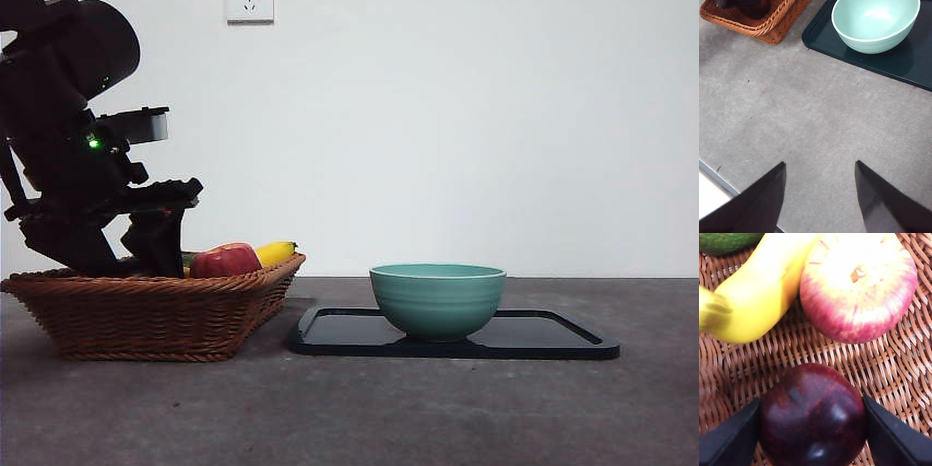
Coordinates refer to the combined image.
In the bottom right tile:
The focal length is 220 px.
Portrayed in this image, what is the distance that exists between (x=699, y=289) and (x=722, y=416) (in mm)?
96

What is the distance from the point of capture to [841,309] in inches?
4.57

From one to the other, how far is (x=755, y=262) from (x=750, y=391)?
8.8 centimetres

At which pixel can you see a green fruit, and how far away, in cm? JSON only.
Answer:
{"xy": [712, 240], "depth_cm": 15.4}

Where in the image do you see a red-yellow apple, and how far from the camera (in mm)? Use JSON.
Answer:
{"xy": [857, 286], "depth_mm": 117}

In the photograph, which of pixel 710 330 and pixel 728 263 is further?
pixel 728 263

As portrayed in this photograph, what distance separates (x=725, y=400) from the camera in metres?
0.154

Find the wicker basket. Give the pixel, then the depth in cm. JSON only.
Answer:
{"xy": [897, 373], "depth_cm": 17.4}

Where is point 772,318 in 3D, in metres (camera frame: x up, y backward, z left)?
(0.019, -0.134, 0.026)

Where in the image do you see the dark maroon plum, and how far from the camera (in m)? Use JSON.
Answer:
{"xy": [813, 415], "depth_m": 0.096}

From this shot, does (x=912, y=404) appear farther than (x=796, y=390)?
Yes

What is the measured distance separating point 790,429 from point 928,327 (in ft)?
0.376

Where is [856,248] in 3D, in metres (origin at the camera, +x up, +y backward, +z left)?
(0.054, -0.119, -0.022)

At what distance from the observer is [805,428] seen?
9.4 cm

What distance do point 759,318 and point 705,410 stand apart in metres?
0.067

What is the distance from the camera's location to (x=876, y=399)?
166 mm

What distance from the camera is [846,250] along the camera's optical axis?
11.9cm

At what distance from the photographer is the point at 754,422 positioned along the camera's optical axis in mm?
103

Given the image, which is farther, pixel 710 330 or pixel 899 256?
pixel 899 256

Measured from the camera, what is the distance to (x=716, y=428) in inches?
3.50

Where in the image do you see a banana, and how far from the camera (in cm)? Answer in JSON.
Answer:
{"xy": [746, 301], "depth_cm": 11.1}

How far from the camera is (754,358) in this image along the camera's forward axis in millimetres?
167
